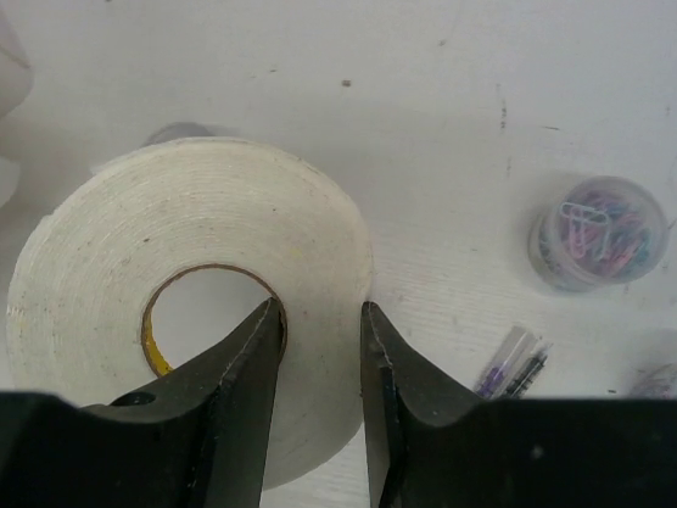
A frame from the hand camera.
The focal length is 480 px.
Q: How much distance separates the camera from the spot at pixel 481,480? Answer in a sentence.
A: From the look of it, the spot at pixel 481,480 is 38 mm from the camera.
Q: How much distance separates the camera from the spot at pixel 80,38? Answer in a sentence.
A: From the look of it, the spot at pixel 80,38 is 380 mm from the camera.
Q: How much distance separates the camera from the spot at pixel 491,43? Answer in a sentence.
A: From the look of it, the spot at pixel 491,43 is 336 mm from the camera.
